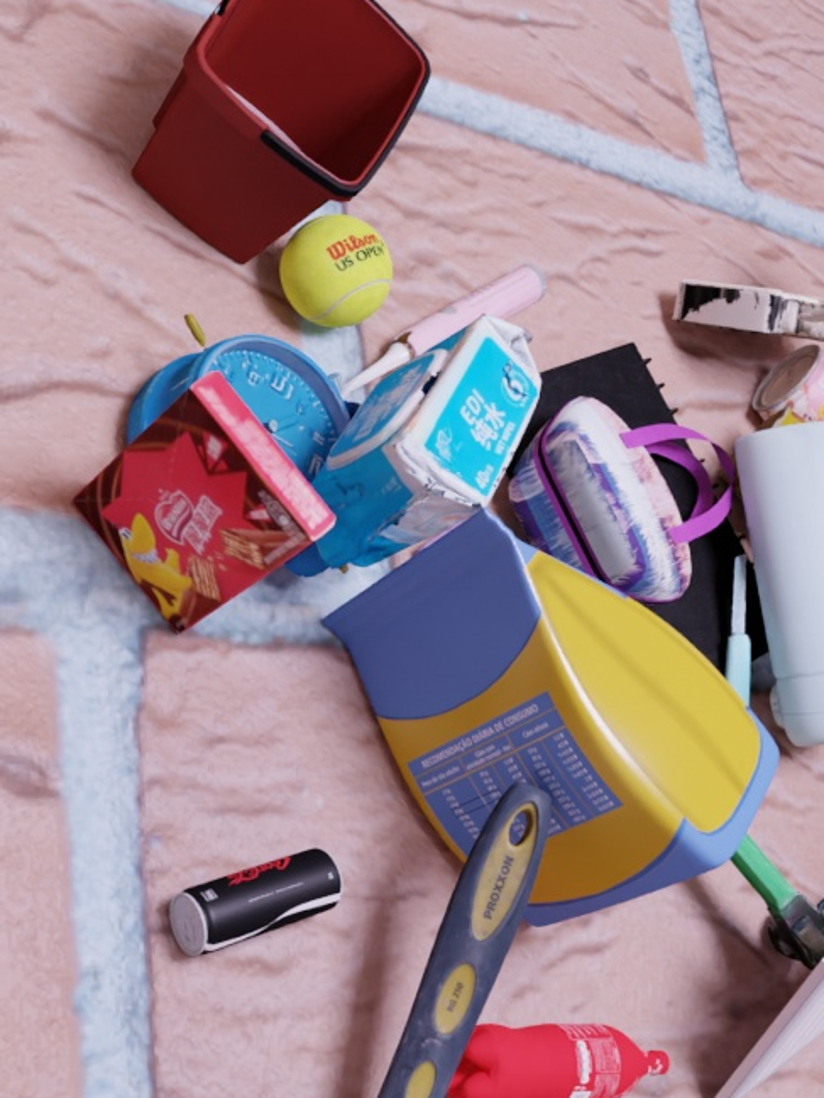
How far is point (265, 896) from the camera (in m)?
0.73
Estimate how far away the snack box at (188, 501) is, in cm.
74.2
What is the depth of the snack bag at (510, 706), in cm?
80.6
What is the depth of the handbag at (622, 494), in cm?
98.1
